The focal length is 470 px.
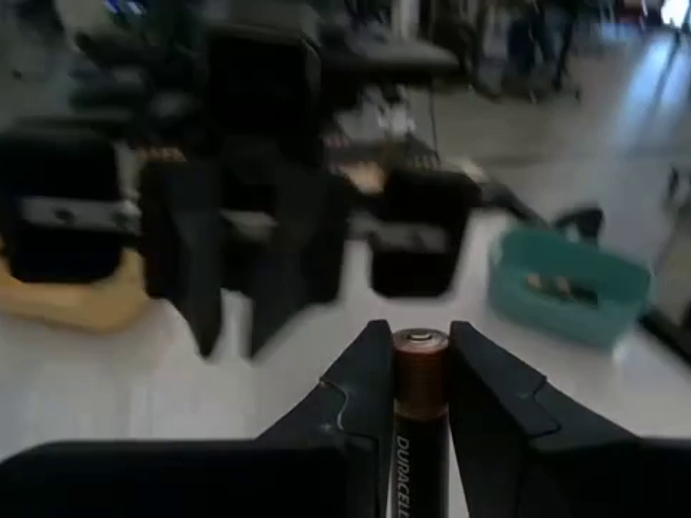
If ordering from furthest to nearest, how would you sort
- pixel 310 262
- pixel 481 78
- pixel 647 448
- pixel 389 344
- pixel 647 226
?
pixel 481 78 → pixel 647 226 → pixel 310 262 → pixel 389 344 → pixel 647 448

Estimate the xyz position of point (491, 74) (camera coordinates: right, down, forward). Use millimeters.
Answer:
(1432, -1808, 4498)

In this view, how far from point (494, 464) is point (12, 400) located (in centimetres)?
43.2

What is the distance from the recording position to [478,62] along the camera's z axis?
447.1 centimetres

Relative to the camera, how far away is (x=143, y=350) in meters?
0.432

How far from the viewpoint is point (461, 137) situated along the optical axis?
346.0cm

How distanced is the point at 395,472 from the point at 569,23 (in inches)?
196.38

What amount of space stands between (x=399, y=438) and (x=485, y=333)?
0.386 meters

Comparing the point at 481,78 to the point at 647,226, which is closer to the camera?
the point at 647,226

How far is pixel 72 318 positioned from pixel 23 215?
292mm

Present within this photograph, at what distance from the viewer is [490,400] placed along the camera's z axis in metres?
0.069

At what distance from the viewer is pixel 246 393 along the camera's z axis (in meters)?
0.393

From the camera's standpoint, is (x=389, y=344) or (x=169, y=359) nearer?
(x=389, y=344)

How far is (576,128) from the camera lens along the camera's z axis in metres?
3.708

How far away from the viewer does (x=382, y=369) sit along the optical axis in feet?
0.258

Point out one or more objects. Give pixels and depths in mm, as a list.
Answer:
- battery (419,377): 95 mm

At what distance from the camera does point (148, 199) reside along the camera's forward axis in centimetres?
17.4

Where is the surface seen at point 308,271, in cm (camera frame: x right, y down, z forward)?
(-1.4, 0.5, 18.0)
